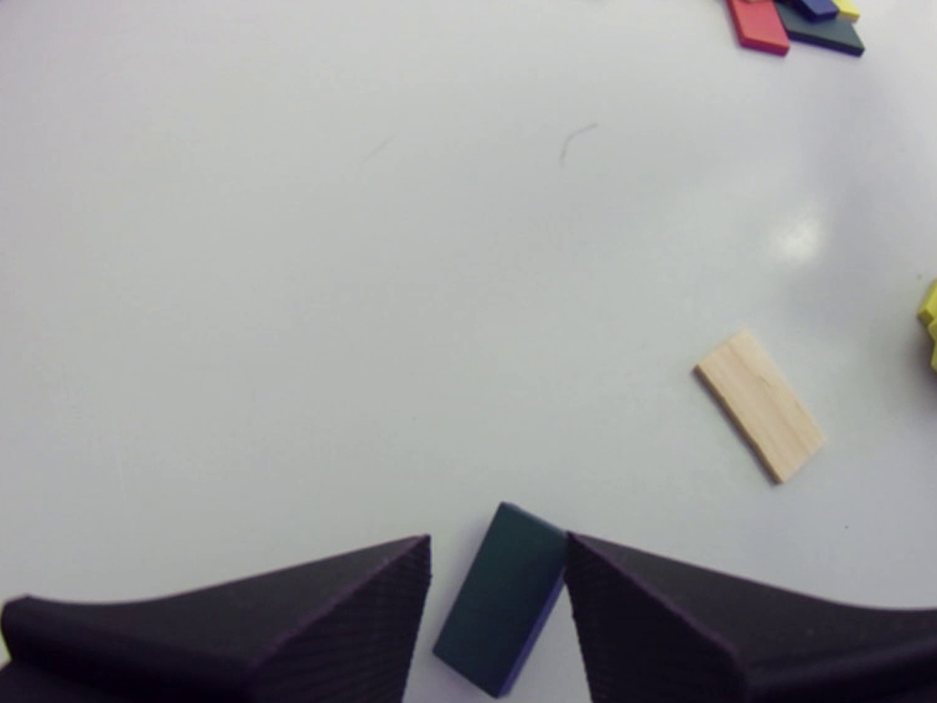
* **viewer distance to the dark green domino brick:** 12.9 centimetres
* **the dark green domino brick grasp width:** 2.3 centimetres
